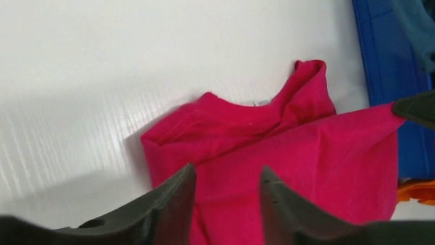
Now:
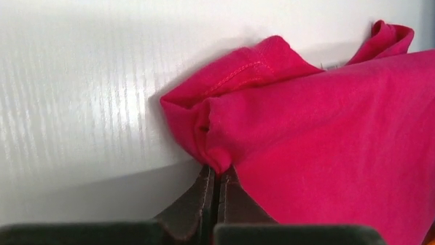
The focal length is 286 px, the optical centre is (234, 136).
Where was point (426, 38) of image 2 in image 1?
[346, 34]
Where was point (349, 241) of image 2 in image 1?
on the gripper
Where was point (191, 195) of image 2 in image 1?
on the gripper
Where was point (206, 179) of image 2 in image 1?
on the gripper
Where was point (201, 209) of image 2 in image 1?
on the gripper
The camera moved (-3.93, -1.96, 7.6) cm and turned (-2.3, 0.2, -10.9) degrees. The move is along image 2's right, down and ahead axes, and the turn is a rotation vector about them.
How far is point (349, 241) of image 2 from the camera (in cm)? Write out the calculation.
Same point in image 1: it moves with the camera, so can't triangulate
Depth ≈ 3.2 cm
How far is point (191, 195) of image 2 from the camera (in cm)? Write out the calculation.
Same point in image 1: it moves with the camera, so can't triangulate
Depth ≈ 10.0 cm
